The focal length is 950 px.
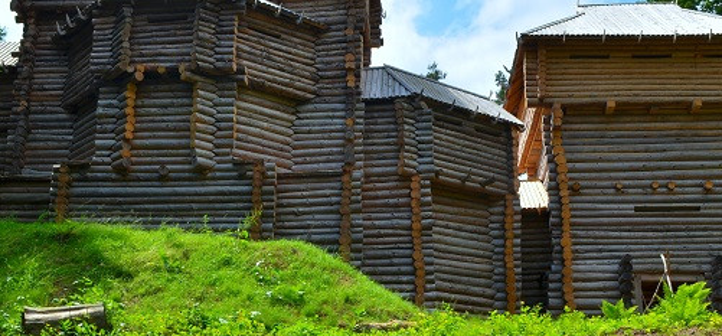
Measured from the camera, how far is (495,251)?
26.3 m

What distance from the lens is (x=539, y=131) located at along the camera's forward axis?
31.9 meters

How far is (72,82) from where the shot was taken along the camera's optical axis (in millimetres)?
26262

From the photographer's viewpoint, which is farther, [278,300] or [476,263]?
[476,263]

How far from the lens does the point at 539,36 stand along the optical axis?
82.5 feet

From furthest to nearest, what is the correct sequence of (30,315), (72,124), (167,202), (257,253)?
(72,124), (167,202), (257,253), (30,315)

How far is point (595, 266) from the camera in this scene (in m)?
24.6

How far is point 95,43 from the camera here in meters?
24.6

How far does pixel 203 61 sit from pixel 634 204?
11817mm

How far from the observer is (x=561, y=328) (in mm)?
12694

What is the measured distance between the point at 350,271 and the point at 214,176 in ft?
19.4

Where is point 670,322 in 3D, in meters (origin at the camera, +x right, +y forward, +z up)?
(4.22, 13.04, -2.10)

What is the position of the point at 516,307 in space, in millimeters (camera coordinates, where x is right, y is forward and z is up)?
(4163, 25520, -3741)

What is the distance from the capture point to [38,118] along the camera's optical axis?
27.1 m

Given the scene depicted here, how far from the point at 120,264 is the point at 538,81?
13.2 meters

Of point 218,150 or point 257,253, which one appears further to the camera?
point 218,150

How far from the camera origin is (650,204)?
25.1m

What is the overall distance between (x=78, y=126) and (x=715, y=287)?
17.3 metres

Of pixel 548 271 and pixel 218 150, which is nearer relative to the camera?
pixel 218 150

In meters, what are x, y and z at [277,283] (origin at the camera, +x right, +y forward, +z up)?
(-1.45, 16.41, -2.00)

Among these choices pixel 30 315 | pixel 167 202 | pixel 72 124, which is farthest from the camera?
pixel 72 124

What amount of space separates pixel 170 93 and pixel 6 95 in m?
7.84

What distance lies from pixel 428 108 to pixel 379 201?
9.69 feet
